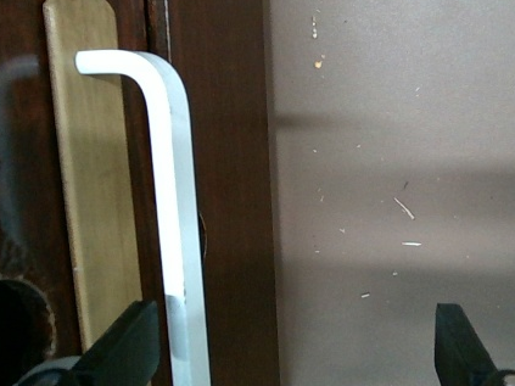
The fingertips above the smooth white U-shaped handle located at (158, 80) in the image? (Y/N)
N
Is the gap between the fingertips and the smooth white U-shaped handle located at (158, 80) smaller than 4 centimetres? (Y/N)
N
